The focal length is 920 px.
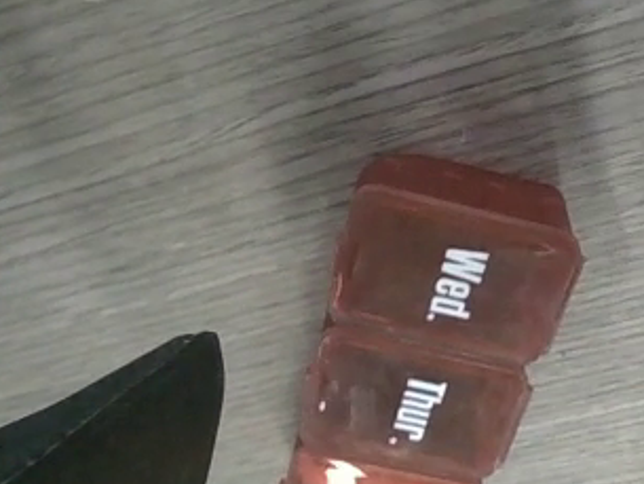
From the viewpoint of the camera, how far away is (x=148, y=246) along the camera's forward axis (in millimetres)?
184

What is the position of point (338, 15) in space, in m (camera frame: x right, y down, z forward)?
(0.003, -0.038, 0.155)

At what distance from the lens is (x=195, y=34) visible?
161mm

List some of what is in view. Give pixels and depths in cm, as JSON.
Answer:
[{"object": "brown-red day-marked case", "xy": [433, 368], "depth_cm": 16.1}]

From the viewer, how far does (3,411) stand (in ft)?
0.691

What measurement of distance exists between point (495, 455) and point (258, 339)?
0.054 m

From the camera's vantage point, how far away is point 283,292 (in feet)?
0.607

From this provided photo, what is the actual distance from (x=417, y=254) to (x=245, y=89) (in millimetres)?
43

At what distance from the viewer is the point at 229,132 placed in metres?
0.169

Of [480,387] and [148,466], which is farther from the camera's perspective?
[480,387]

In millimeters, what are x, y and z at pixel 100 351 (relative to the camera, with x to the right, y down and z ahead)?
(-45, 23, 198)

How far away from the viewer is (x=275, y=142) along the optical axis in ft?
0.554

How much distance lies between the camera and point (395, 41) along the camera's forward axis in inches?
6.13

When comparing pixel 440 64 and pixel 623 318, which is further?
pixel 623 318

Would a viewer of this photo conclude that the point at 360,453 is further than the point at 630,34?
Yes

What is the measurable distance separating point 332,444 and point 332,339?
0.024 metres

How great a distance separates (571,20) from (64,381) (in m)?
0.129

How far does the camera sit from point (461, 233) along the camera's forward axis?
0.149 m
